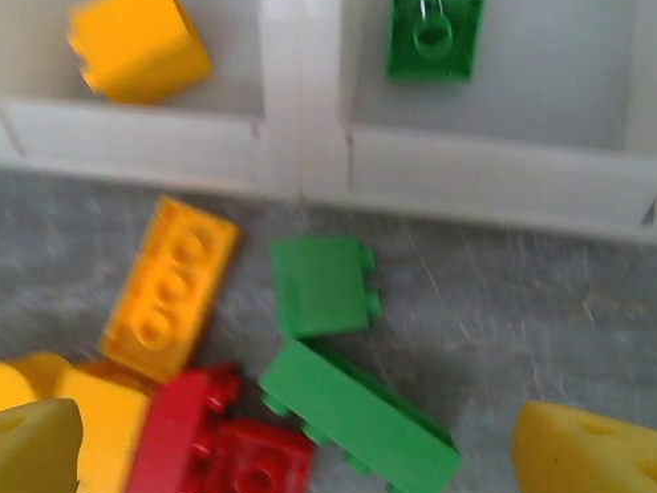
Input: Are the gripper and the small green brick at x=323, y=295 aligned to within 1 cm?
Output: Nope.
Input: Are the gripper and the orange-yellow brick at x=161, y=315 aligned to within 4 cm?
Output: Nope.
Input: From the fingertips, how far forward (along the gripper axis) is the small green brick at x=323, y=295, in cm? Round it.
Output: The small green brick at x=323, y=295 lies ahead of the gripper tips, along the gripper axis, by 8 cm.
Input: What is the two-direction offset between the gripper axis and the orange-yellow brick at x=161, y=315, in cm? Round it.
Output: To center the orange-yellow brick at x=161, y=315 on the tool axis, the gripper moves 5 cm left and 4 cm down.
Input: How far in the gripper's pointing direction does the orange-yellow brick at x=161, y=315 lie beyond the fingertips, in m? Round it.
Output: For the fingertips to be even with the orange-yellow brick at x=161, y=315, the arm must advance 0.09 m.
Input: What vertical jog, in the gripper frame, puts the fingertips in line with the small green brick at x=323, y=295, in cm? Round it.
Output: The TCP, moving up or down in the end effector's frame to center on the small green brick at x=323, y=295, needs to go 2 cm down.
